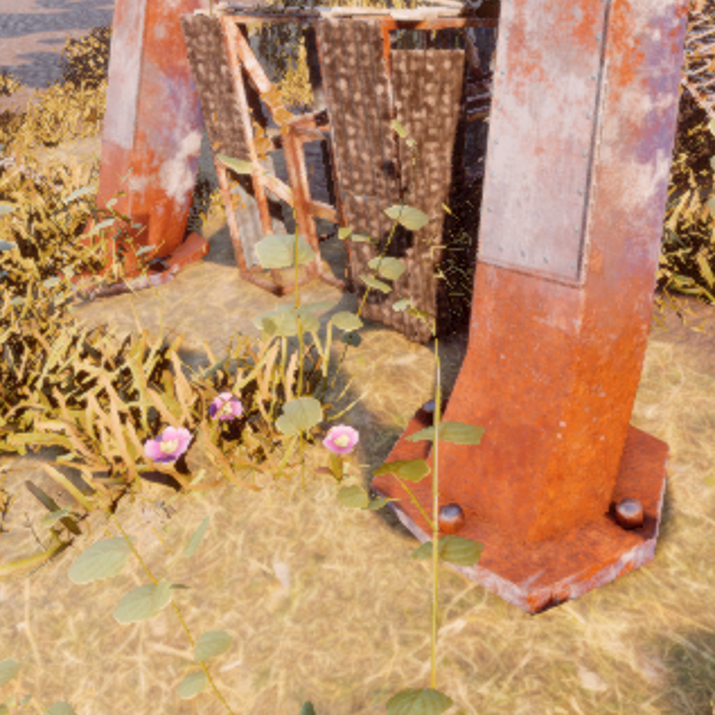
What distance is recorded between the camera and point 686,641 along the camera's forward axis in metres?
5.68

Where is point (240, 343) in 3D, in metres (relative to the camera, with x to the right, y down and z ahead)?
(-1.39, -0.23, 8.78)

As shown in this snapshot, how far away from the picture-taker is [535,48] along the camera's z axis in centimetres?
561

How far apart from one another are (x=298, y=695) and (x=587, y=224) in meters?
4.17

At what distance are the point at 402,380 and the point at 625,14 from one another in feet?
14.5

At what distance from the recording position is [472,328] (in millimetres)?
6628

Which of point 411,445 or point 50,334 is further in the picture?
point 50,334

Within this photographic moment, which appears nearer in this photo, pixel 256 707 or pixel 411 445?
pixel 256 707

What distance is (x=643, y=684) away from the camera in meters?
5.40

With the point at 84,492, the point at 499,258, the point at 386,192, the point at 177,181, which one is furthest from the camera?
the point at 177,181

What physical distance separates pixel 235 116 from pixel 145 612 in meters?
6.56

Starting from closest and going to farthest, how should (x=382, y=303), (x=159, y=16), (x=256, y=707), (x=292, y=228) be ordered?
(x=256, y=707) < (x=382, y=303) < (x=159, y=16) < (x=292, y=228)

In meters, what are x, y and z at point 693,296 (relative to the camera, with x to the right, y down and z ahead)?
(4.17, -0.80, 8.78)

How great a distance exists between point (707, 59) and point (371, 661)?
9.55 metres

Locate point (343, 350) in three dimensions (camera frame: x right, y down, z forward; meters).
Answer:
(-0.14, -0.14, 8.41)

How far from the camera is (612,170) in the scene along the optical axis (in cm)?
547

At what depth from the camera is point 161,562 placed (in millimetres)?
6725

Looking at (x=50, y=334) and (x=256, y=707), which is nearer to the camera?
(x=256, y=707)

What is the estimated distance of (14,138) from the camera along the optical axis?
58.9 ft

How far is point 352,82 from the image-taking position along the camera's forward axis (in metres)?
7.33

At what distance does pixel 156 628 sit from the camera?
6370 mm

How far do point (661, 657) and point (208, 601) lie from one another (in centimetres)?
355

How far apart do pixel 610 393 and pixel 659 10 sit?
3109 mm
